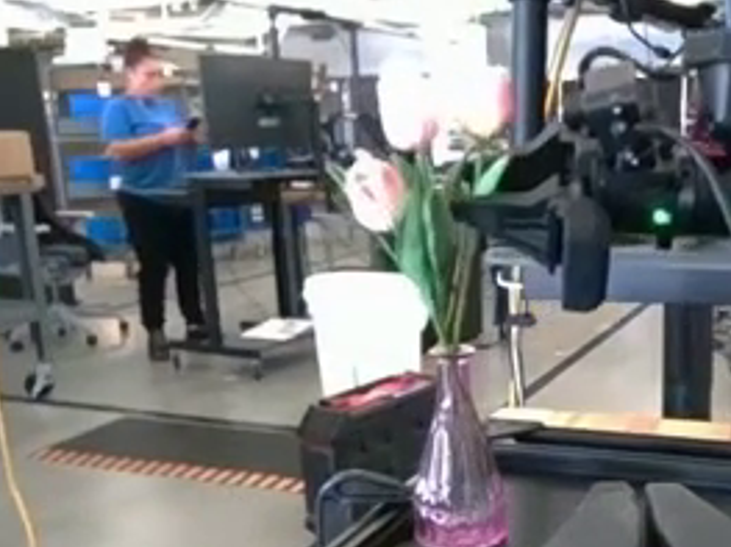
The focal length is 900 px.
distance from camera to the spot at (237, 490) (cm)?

306.6 centimetres

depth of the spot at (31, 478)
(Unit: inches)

131.3 inches

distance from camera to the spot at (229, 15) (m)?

5.629 metres

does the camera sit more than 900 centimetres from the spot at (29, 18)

no

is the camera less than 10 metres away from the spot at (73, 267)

yes

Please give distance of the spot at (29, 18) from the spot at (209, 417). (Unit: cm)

304.8 centimetres

